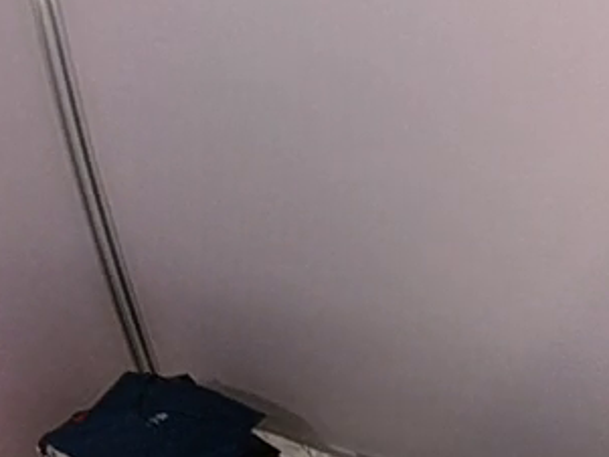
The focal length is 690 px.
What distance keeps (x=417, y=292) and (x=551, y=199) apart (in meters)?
0.19

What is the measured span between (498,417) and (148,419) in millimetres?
444

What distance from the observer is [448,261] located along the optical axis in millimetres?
672

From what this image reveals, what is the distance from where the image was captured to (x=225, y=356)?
0.98 m

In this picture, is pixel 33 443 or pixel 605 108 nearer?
pixel 605 108

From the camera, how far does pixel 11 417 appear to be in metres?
0.95

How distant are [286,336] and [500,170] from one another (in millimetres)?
390

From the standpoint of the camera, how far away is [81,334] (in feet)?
3.44

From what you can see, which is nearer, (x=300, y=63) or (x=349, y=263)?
(x=300, y=63)

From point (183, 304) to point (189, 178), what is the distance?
8.36 inches

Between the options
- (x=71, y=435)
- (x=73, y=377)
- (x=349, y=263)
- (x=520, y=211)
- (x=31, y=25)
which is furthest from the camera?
(x=73, y=377)

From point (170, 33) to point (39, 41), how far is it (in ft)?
0.88

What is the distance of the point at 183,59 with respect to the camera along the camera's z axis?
0.81m

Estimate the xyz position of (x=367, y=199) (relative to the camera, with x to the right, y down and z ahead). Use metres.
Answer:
(0.065, -0.030, 0.709)

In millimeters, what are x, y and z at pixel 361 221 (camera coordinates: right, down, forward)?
(60, -7, 725)

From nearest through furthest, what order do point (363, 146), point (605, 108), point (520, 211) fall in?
point (605, 108) → point (520, 211) → point (363, 146)

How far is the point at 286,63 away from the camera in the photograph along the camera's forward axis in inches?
27.95

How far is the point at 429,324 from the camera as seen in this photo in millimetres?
719

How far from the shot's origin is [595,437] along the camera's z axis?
63.5 cm

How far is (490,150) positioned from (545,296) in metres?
0.15

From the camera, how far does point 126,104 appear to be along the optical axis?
0.91 m

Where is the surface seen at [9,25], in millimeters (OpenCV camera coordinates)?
(-425, -284, 895)

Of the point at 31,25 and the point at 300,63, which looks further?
the point at 31,25
